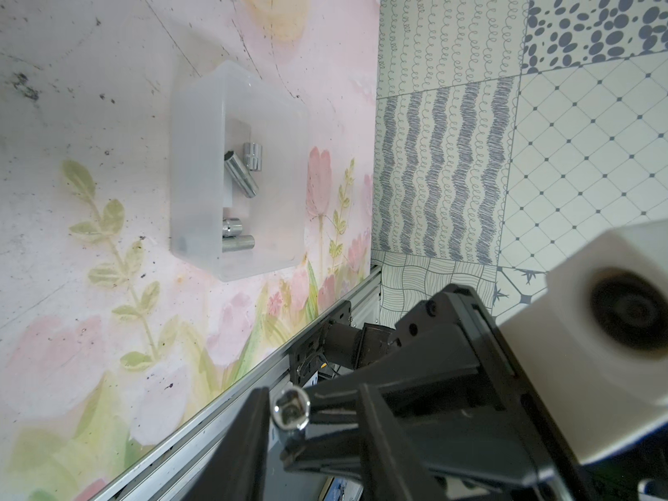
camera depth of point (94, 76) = 6.7 in
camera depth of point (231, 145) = 10.9 in
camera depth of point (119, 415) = 8.4 in
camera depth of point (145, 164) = 8.1 in
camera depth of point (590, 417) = 4.1 in
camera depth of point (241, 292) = 12.5 in
